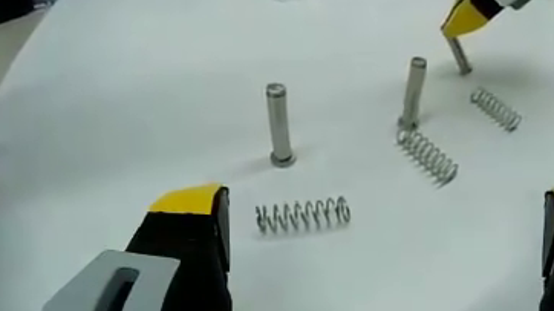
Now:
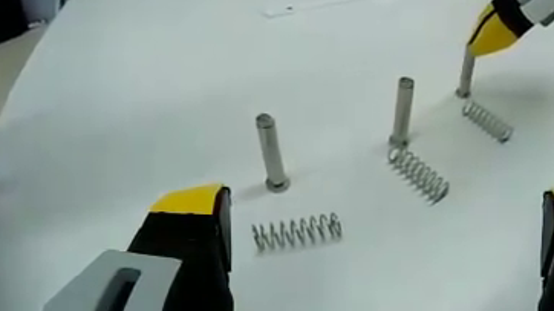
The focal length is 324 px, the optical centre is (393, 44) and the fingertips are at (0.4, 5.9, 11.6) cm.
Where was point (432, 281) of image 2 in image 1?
[438, 267]
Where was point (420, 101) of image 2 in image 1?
[430, 83]
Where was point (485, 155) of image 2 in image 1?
[493, 143]
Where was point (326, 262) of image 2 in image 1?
[330, 249]
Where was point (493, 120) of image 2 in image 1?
[502, 108]
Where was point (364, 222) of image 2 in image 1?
[371, 208]
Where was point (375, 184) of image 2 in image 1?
[383, 166]
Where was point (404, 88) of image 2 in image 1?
[416, 67]
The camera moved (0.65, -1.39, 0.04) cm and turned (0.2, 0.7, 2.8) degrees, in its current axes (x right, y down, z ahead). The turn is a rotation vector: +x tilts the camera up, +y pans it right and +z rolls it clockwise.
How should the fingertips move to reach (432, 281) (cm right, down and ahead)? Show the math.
In image 1: (438, 267)
Lens distortion: too large to triangulate
Depth ≈ 14.3 cm
Right of the camera ≈ 2.1 cm
Down from the camera ≈ 13.0 cm
Offset = (right, down, depth) − fingertips = (2.1, 13.0, 14.3) − (0.4, 5.9, 11.6) = (1.7, 7.1, 2.7) cm
Between the fingers? no
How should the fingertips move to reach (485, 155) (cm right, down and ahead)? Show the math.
In image 1: (493, 143)
Lens distortion: too large to triangulate
Depth ≈ 24.4 cm
Right of the camera ≈ 7.5 cm
Down from the camera ≈ 9.0 cm
Offset = (right, down, depth) − fingertips = (7.5, 9.0, 24.4) − (0.4, 5.9, 11.6) = (7.1, 3.1, 12.8) cm
Between the fingers? no
